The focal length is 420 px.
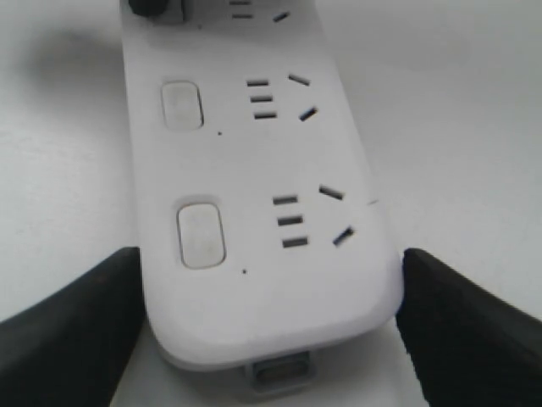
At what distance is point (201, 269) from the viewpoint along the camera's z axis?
0.106m

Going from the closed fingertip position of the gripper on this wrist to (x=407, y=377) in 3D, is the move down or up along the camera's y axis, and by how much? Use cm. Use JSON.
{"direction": "down", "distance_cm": 2.9}

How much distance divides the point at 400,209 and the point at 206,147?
0.080 meters

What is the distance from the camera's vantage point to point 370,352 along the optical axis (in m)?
0.135

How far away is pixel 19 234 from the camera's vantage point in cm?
13.4

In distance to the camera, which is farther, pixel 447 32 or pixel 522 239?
pixel 447 32

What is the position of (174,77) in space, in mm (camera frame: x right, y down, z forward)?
(-30, -34, 131)

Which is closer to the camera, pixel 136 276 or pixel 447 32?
pixel 136 276

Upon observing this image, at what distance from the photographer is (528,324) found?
0.078 metres

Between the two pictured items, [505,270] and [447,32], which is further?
[447,32]

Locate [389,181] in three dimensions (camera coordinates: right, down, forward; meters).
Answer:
(0.047, -0.001, 0.164)

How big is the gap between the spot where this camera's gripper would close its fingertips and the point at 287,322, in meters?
0.016

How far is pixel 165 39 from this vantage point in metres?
0.138

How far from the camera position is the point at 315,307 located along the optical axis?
0.349 ft

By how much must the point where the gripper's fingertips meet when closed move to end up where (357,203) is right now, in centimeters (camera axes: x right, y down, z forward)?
(2.4, -2.6, 0.2)

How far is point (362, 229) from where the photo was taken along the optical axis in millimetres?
118

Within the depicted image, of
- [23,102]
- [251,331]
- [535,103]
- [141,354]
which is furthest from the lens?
[535,103]

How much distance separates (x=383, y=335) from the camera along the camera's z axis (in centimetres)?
13.8

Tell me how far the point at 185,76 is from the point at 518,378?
11.3 cm

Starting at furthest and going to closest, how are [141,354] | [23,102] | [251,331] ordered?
[23,102]
[141,354]
[251,331]

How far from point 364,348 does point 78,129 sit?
0.125 m

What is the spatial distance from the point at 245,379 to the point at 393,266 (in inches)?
2.19

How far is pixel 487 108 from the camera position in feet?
0.619

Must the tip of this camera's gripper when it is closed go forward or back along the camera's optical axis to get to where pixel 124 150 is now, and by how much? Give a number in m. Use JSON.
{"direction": "forward", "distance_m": 0.033}

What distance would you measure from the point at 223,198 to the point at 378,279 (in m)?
0.047

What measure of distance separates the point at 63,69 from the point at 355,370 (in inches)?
5.94

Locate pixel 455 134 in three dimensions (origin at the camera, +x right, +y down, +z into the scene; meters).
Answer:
(0.079, -0.021, 0.179)
